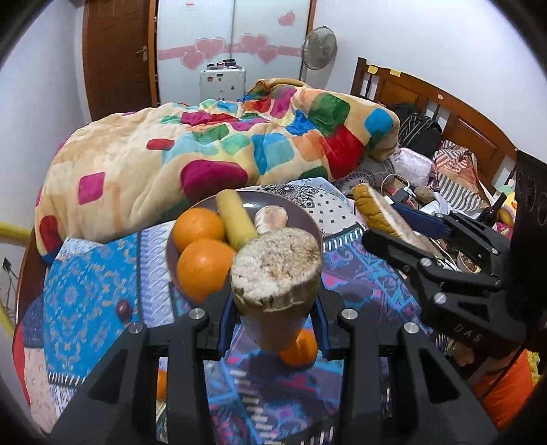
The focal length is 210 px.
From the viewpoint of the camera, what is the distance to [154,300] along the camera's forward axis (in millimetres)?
203

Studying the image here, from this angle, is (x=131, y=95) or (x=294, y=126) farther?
(x=131, y=95)

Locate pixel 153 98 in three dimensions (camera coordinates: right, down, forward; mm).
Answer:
(-1081, -1096, 1422)

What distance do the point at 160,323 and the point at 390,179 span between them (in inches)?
33.79

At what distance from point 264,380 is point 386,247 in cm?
15.8

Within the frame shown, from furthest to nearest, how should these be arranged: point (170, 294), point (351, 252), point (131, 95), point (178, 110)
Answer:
point (131, 95) > point (178, 110) > point (351, 252) > point (170, 294)

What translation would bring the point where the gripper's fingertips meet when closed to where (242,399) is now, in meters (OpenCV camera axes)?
(-0.029, 0.129, 0.008)

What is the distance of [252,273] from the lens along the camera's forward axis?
72 millimetres

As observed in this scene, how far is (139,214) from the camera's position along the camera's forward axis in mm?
391

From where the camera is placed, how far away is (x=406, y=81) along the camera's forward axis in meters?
0.934

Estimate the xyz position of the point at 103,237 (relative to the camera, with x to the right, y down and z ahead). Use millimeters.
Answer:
(-399, 40, 371)

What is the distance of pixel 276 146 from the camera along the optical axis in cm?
56.6

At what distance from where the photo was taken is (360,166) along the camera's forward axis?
653 millimetres

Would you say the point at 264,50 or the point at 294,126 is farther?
the point at 264,50

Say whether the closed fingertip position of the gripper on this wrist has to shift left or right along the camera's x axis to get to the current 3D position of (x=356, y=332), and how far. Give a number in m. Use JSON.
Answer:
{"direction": "right", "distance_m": 0.031}

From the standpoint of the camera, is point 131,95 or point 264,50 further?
point 131,95

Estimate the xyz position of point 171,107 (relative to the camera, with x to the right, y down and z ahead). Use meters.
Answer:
(-0.462, -0.510, 0.765)

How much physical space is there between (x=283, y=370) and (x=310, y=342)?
0.136 ft

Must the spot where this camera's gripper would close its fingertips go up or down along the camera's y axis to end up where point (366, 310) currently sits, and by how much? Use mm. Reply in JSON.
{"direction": "down", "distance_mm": 69}

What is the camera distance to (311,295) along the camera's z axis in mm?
77

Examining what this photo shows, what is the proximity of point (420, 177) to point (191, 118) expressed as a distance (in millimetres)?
1021

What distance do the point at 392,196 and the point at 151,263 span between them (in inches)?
27.81

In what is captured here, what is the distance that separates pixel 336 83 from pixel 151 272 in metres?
1.973

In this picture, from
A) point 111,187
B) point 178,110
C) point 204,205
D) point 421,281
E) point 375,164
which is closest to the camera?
point 421,281

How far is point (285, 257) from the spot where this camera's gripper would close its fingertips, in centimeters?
6.0

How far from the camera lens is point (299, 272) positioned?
72mm

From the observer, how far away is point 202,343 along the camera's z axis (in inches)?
2.51
